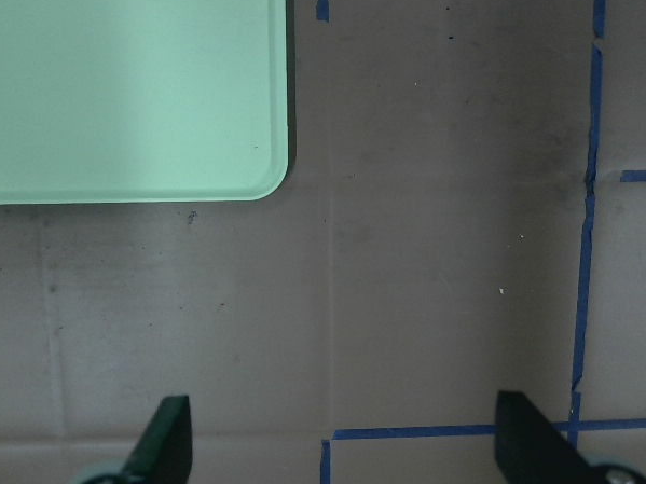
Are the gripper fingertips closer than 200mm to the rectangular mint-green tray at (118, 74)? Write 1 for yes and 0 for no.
0
